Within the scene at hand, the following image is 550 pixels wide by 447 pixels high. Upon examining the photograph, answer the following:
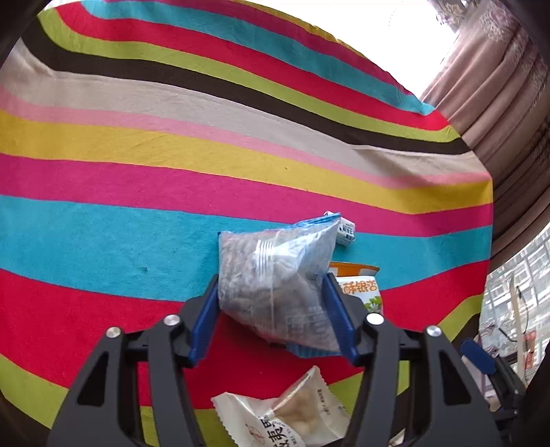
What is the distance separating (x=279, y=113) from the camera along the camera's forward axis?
0.267 metres

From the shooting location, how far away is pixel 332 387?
0.380 ft

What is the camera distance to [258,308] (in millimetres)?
97

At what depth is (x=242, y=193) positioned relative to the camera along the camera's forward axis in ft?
0.581

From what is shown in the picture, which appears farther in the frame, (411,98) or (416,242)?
(411,98)

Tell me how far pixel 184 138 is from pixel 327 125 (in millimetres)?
233

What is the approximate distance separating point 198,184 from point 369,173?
256 mm

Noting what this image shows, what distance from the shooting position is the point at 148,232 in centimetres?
12.6

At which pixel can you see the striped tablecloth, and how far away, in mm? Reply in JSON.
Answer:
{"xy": [138, 172], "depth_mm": 143}

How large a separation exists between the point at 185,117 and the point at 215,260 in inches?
6.28

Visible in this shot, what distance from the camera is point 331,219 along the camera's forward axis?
12.1 cm

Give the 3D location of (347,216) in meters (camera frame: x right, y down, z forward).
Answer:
(0.079, -0.011, 0.218)

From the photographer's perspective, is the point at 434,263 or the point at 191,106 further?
the point at 434,263

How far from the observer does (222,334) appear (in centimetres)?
11.3

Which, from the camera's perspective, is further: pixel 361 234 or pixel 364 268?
pixel 361 234

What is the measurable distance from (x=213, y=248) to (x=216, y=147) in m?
0.106

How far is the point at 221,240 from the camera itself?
5.01 inches

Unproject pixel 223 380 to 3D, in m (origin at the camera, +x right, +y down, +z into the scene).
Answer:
(-0.029, 0.090, 0.097)
